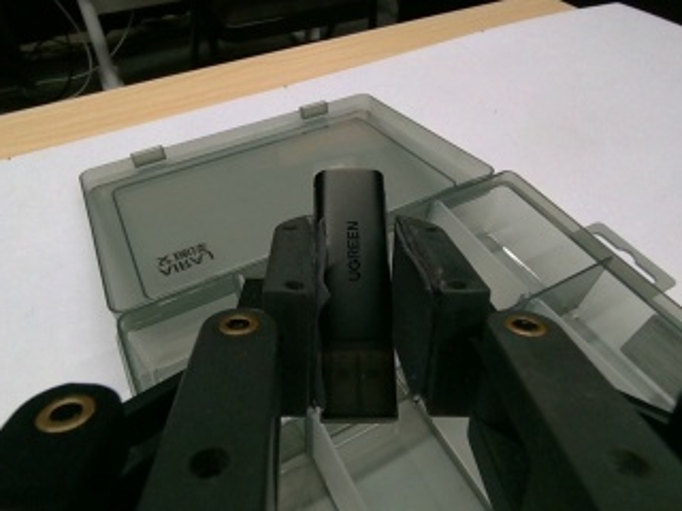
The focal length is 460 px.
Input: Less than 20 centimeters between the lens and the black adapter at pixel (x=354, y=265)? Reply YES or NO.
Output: YES
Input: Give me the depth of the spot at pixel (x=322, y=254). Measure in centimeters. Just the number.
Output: 9.6
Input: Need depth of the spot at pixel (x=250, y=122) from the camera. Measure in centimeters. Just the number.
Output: 32.2
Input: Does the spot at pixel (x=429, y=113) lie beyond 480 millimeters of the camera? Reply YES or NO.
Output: NO
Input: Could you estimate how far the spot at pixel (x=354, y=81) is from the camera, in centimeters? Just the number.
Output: 36.3
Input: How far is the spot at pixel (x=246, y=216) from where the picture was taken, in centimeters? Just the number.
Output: 25.7
